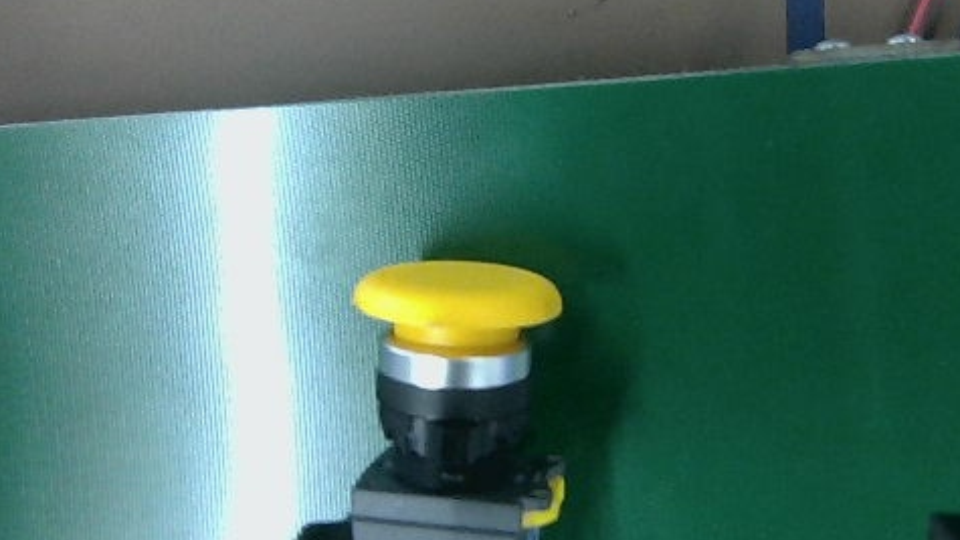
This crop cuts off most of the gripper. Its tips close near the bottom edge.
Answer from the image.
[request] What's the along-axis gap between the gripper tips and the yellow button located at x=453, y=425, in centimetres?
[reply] 1.7
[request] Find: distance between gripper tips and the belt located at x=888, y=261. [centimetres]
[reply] 7.6
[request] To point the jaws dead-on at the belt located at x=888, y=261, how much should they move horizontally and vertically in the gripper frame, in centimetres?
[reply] right by 5.3, up by 4.2
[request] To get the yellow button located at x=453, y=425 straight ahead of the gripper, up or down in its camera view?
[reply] up
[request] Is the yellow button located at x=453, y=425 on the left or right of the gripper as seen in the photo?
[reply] left
